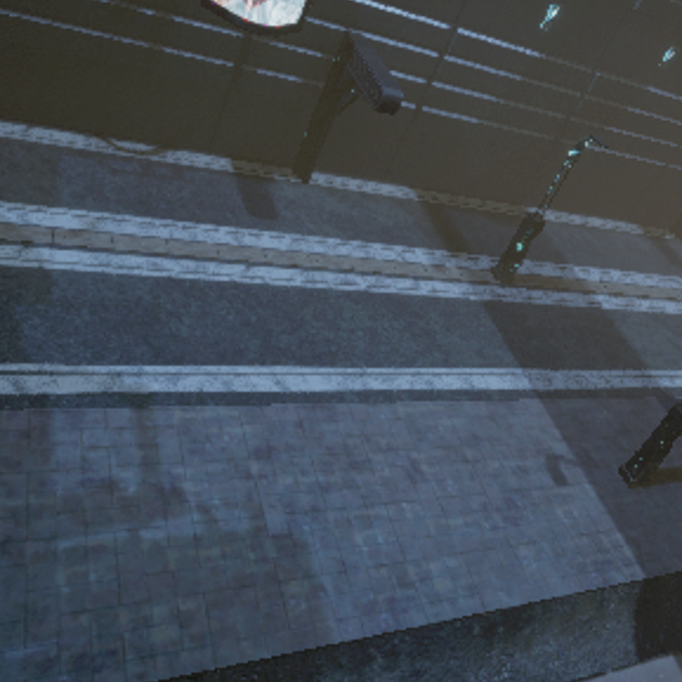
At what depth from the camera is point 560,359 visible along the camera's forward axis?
21.5 meters

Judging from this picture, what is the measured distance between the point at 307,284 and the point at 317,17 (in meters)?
7.65

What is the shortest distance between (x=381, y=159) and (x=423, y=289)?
5706 millimetres

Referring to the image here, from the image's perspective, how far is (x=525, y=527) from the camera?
54.1 ft

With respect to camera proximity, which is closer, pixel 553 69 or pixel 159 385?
pixel 159 385

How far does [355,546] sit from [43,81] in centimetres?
1426

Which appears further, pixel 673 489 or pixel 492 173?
pixel 492 173

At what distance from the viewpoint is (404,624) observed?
1404cm

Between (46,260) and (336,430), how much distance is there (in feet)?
24.0

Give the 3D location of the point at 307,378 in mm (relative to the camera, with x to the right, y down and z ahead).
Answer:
(-636, 728, 17514)

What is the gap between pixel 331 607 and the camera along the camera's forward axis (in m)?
13.8

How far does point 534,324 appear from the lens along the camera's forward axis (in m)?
22.3

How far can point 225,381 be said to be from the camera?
1667 cm

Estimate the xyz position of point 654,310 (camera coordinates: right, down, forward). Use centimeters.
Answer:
(1118, -109, 2573)

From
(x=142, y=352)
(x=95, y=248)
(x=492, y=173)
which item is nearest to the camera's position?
(x=142, y=352)

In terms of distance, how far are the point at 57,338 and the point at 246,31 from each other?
1008 centimetres

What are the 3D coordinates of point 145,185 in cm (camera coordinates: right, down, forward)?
(-512, -428, 2069)

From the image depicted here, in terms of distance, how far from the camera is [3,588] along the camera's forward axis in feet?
40.8

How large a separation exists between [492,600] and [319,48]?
15.1m

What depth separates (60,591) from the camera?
41.5 ft

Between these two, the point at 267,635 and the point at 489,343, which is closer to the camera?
the point at 267,635

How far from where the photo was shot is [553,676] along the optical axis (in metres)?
15.4

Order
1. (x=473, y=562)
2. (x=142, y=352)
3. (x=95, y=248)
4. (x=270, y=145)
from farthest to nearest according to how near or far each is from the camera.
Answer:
(x=270, y=145), (x=95, y=248), (x=142, y=352), (x=473, y=562)
